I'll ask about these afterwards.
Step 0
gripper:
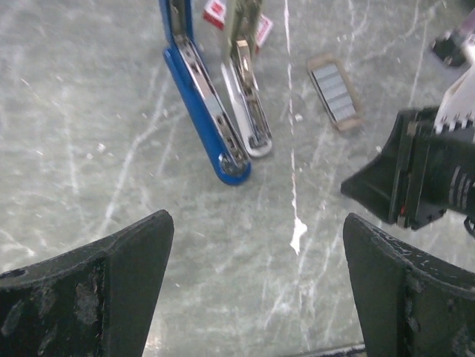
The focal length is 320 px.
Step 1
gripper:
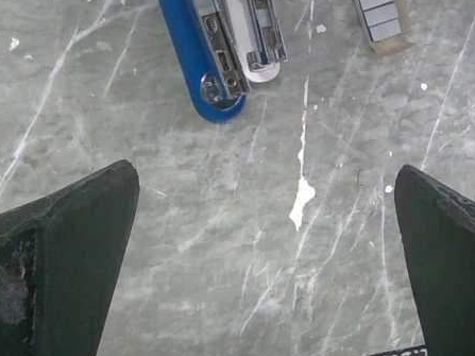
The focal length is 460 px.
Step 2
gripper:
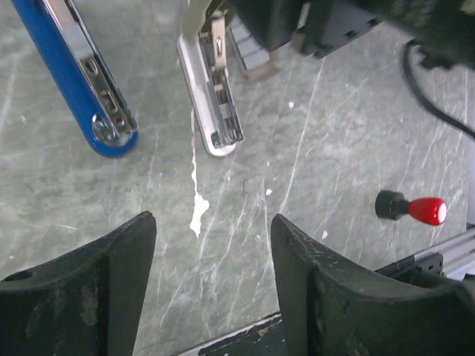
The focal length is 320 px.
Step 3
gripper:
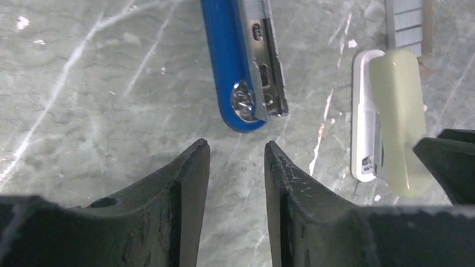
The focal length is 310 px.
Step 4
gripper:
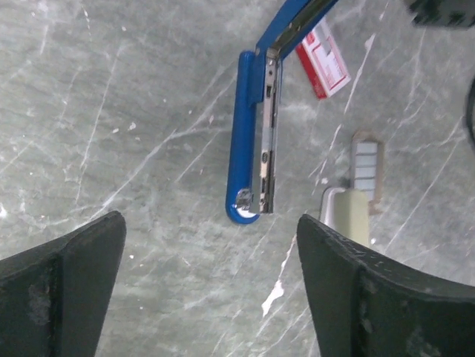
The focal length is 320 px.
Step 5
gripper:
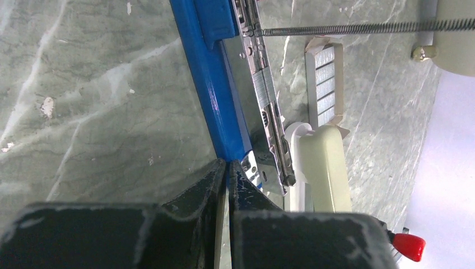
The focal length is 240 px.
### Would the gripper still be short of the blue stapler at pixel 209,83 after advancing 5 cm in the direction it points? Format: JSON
{"value": false}

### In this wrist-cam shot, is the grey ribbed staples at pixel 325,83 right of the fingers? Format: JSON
{"value": true}

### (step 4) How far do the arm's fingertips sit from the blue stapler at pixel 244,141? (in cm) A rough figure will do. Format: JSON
{"value_cm": 14}

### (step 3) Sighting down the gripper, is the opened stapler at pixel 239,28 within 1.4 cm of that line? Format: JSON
{"value": false}

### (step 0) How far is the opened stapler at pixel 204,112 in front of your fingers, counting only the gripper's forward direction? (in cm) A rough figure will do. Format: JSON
{"value_cm": 17}

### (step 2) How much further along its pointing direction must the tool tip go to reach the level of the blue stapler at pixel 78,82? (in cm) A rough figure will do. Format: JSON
{"value_cm": 10}

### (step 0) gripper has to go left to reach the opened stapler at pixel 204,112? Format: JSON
{"value": true}

